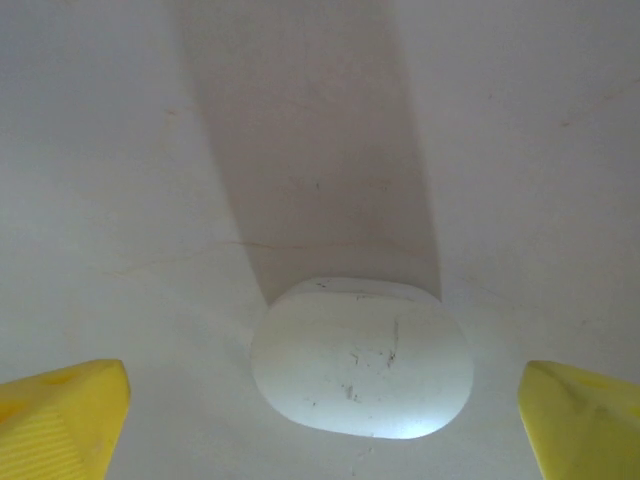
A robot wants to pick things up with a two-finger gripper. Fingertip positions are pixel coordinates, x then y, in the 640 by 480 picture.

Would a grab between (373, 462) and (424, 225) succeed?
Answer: Yes

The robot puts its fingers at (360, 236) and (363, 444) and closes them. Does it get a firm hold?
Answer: Yes

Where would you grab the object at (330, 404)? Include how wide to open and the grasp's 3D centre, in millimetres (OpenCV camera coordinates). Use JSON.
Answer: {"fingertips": [[355, 438], [365, 243]], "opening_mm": 64, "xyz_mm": [13, 33, 122]}

